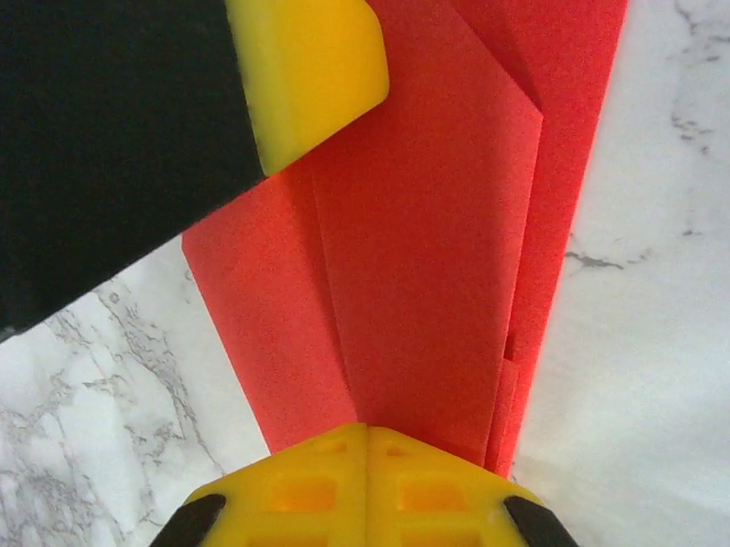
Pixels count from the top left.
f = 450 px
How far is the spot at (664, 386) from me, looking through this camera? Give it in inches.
2.6 inches

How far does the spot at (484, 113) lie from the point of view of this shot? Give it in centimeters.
7.6 centimeters

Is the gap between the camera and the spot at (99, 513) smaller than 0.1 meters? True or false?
False

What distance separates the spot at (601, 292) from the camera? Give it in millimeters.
70 millimeters

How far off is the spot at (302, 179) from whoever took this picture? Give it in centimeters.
9.9 centimeters

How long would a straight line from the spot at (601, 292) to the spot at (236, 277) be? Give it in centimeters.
8.3 centimeters

